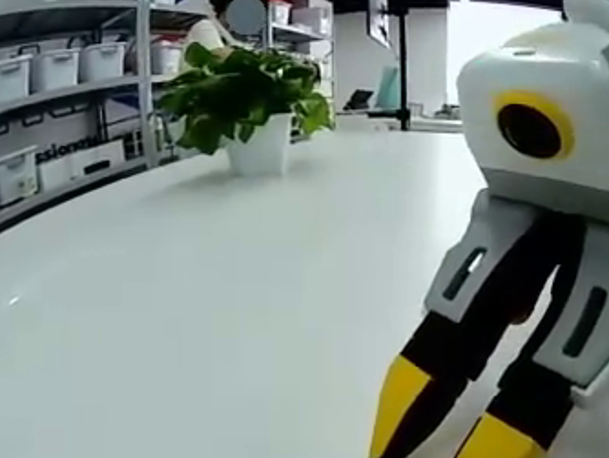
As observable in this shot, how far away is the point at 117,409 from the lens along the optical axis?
187 mm

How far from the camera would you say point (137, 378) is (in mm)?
214

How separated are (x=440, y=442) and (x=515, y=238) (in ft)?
0.319

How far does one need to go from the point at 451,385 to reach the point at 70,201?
113.4cm

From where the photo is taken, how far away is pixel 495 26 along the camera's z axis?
14.632 feet

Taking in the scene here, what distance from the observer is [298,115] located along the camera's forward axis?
81.0cm

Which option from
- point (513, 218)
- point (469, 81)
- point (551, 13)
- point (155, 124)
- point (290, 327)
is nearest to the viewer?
point (469, 81)

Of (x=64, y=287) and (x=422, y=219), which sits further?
(x=422, y=219)

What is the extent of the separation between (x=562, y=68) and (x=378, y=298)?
21.7cm

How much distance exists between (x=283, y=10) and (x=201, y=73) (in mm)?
3456

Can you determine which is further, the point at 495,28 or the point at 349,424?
the point at 495,28

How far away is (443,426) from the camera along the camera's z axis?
0.506 ft

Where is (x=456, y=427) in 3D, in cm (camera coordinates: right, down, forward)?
(7.0, 9.1, 15.1)

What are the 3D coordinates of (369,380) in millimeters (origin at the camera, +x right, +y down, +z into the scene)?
(34, 81, 193)

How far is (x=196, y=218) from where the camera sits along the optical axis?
0.554 metres

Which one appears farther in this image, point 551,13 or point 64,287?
point 551,13

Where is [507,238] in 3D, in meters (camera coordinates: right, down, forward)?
(0.083, 0.001, 0.143)

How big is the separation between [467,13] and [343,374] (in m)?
5.922

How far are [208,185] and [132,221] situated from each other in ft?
0.750

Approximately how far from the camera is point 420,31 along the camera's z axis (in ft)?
16.342

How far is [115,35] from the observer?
2.504 meters

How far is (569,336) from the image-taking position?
0.334 ft

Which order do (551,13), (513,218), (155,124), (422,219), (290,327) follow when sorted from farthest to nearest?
(551,13)
(155,124)
(422,219)
(290,327)
(513,218)
